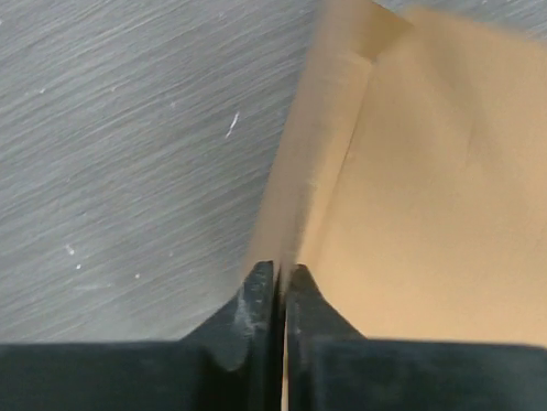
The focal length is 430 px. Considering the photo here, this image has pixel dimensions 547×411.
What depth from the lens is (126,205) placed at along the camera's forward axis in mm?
388

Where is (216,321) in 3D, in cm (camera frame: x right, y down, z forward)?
(-1.2, 2.5, 9.3)

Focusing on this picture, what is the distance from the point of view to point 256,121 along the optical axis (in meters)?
0.377

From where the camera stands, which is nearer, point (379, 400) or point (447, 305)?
point (379, 400)

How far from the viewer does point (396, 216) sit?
36.0 cm

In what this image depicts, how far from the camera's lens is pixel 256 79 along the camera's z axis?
0.376m

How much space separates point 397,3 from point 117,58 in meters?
0.247

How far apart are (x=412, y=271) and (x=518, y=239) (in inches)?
3.67

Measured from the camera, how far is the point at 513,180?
35.4 cm

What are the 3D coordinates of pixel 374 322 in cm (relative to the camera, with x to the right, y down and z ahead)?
(8.6, 9.9, 36.3)

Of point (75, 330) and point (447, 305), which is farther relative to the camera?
point (75, 330)

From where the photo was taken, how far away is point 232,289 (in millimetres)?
383

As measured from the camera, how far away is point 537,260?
1.168ft

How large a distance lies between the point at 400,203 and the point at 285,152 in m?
0.106

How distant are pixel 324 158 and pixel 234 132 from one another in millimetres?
81

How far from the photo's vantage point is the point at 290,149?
1.234ft

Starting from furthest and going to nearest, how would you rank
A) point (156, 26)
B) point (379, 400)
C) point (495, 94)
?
point (156, 26), point (495, 94), point (379, 400)

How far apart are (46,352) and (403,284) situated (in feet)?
1.166

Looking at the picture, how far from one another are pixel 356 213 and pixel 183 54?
0.203 metres

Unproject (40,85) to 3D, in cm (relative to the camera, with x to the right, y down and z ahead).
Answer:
(-21.0, -10.8, 39.1)

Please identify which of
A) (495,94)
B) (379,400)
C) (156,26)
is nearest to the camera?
(379,400)

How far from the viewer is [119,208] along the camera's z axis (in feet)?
1.275
